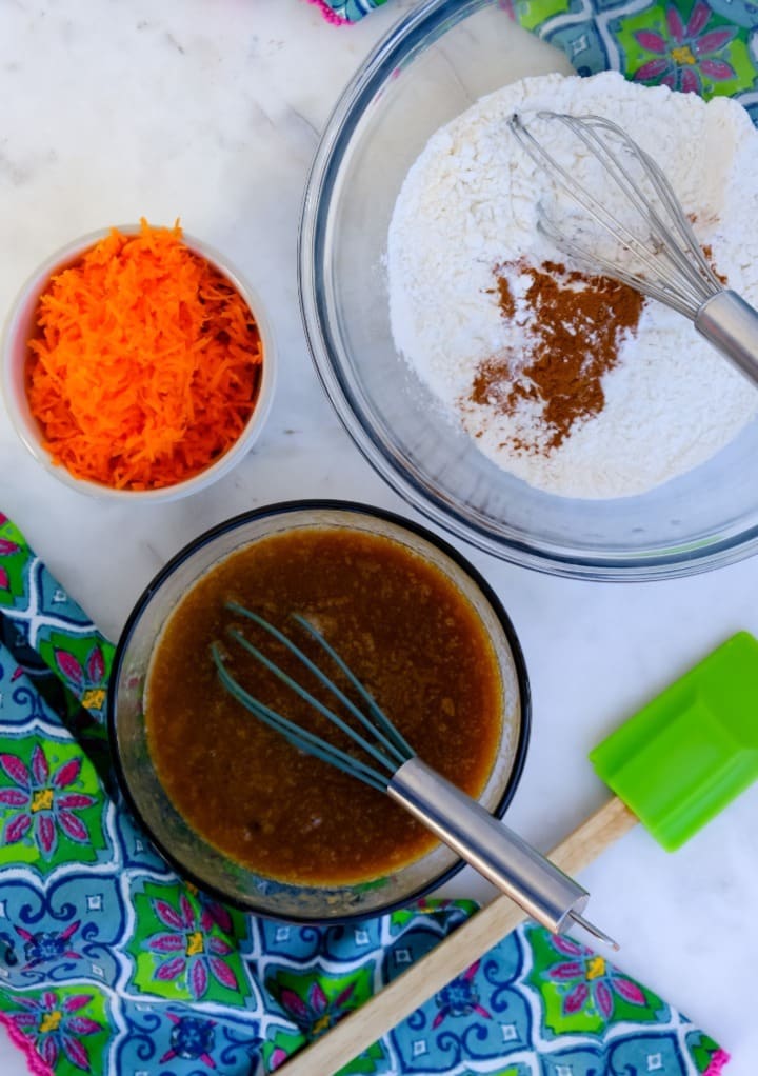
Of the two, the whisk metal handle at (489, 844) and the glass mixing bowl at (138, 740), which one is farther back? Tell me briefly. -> Farther: the glass mixing bowl
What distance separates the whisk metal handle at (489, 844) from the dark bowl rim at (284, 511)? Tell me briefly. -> Best guess: 7.7 inches.
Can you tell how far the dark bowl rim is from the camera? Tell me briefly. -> It's 28.1 inches away.
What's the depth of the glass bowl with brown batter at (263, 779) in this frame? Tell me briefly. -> 27.9 inches from the camera.
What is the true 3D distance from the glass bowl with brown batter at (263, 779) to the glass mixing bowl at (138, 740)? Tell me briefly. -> I get 2.5 inches.
